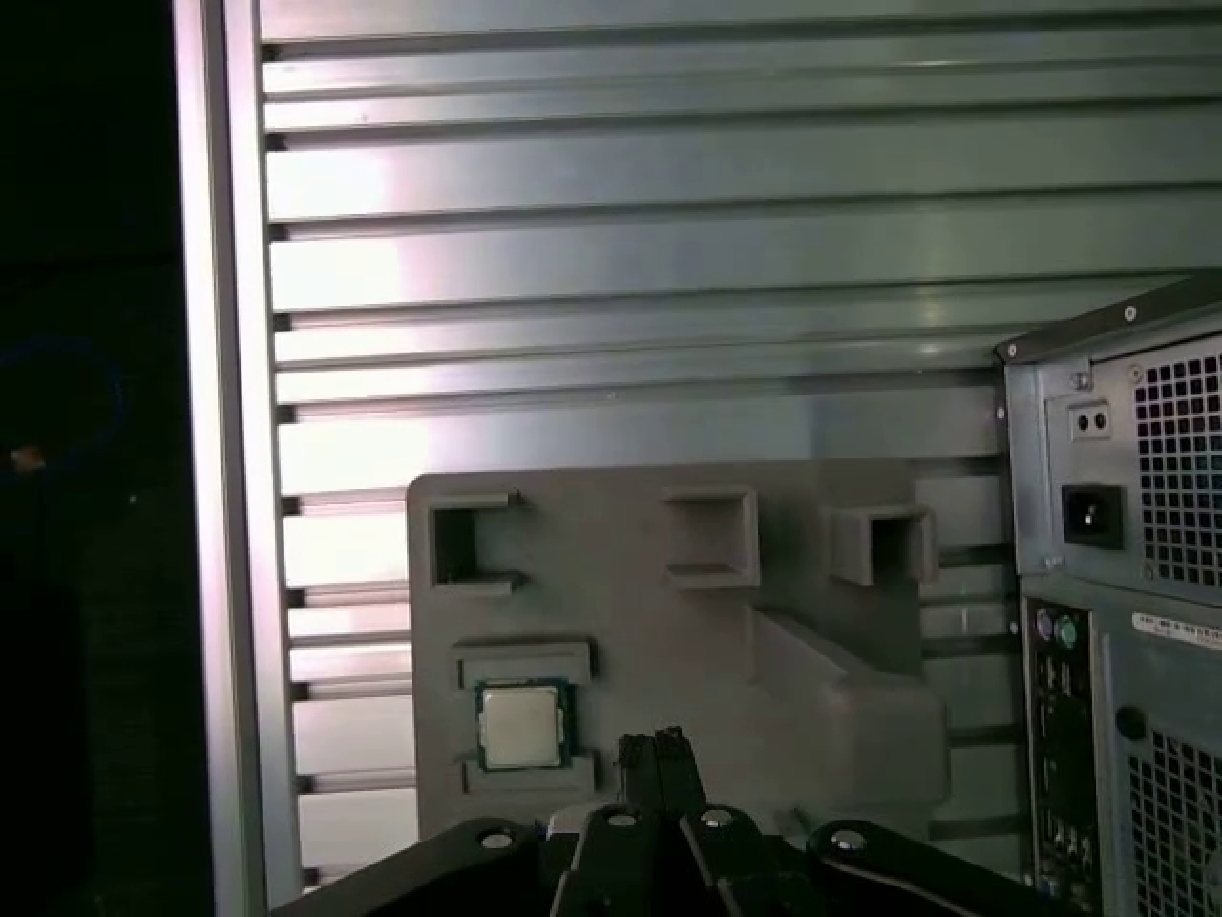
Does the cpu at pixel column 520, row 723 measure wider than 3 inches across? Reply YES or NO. NO
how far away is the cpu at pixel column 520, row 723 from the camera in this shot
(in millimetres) approximately 305 millimetres
